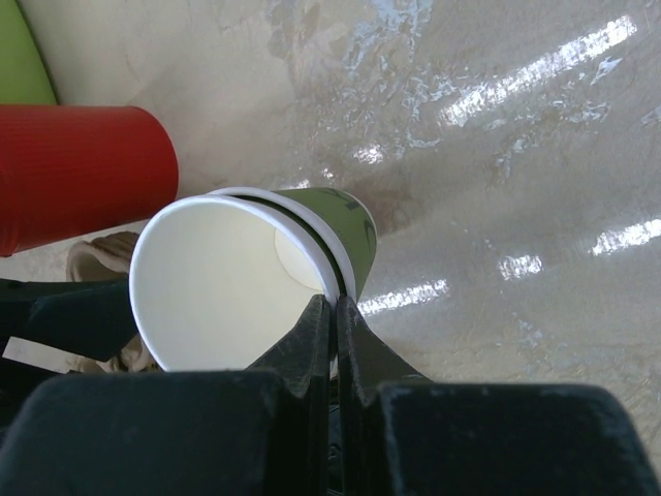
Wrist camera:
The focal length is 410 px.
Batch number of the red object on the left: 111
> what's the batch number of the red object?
Batch 111
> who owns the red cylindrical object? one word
Unknown
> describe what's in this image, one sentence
A dark two-fingered gripper is at the rim of some nested cups with white insides, over a shiny, worn surface with a red cylindrical object lying nearby.
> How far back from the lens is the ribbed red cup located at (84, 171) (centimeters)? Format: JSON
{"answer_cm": 29.6}
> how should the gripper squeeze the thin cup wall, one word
Gently
